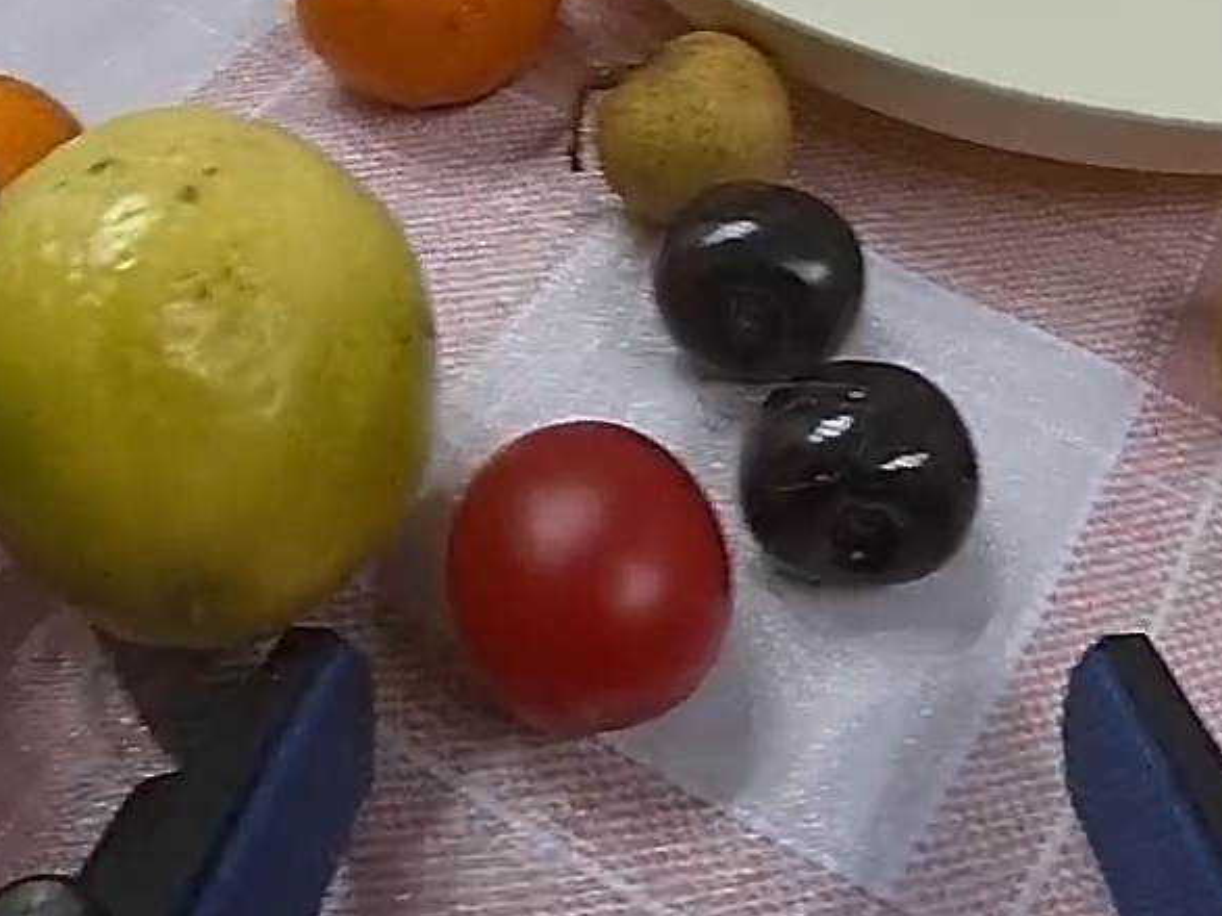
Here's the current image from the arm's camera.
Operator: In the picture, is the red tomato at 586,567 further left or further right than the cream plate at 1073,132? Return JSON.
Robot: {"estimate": "left"}
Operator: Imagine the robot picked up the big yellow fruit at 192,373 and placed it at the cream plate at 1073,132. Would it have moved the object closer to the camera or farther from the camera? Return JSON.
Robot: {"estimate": "farther"}
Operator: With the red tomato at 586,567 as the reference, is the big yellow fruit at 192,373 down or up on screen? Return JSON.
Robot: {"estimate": "up"}
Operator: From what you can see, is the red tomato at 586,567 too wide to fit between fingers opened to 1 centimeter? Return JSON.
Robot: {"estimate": true}
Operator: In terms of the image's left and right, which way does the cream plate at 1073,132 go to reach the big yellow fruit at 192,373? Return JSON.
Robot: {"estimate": "left"}
